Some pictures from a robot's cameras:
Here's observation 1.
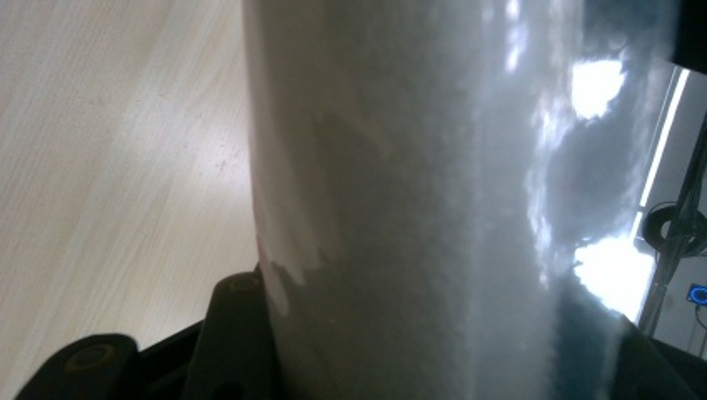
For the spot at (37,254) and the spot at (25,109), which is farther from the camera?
The spot at (37,254) is deeper.
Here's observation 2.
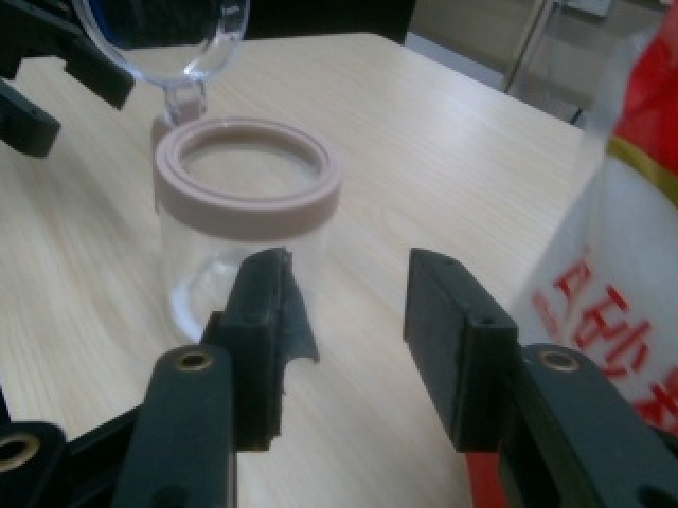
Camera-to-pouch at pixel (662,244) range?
It's roughly 4.8 in from the lens.
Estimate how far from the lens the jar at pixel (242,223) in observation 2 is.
Estimated at 6.6 in.
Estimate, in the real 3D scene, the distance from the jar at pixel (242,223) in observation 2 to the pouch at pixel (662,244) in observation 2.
roughly 5.0 in
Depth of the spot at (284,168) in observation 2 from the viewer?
It's roughly 8.2 in from the lens.
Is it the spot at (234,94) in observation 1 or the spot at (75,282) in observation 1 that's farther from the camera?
The more distant is the spot at (234,94) in observation 1.
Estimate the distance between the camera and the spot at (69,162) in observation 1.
Estimated at 7.0 in.
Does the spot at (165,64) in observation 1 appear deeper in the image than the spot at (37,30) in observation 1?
Yes.
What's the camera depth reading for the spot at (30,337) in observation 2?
It's roughly 8.4 in from the lens.
